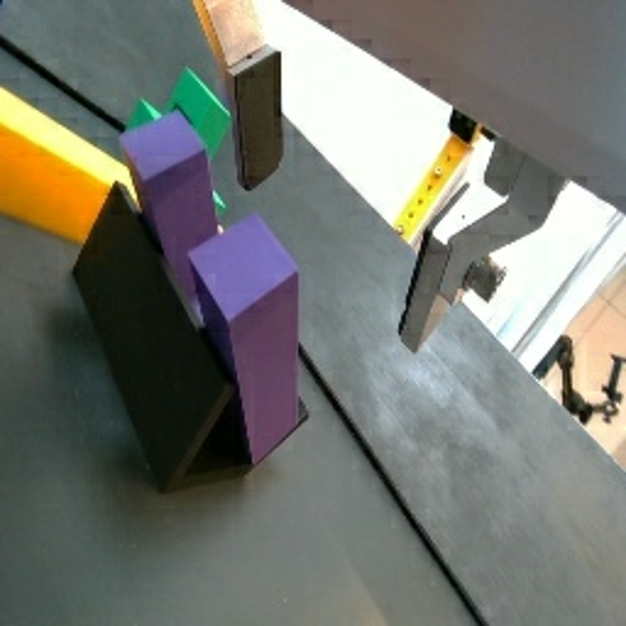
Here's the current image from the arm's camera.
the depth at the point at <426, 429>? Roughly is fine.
about 37 centimetres
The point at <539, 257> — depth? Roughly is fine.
about 49 centimetres
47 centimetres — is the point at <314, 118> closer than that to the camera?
no
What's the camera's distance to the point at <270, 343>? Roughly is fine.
about 15 centimetres
